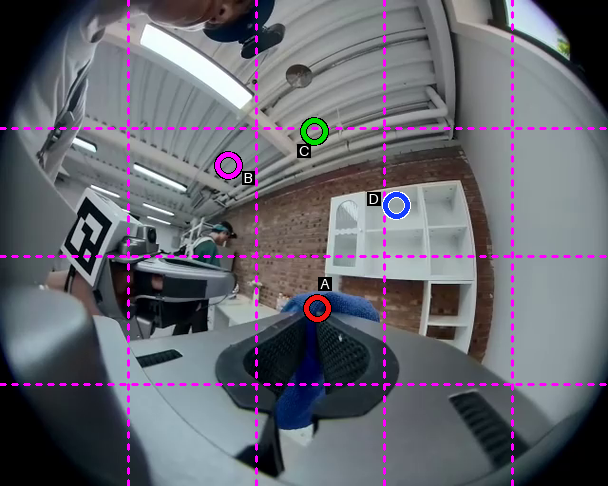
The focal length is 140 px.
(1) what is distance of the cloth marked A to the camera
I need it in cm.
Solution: 10.4cm
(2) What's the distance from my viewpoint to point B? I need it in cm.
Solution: 226.4cm
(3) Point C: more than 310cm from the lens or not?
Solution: no
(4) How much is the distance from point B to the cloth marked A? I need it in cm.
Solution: 302.9cm
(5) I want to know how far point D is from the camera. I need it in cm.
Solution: 108.6cm
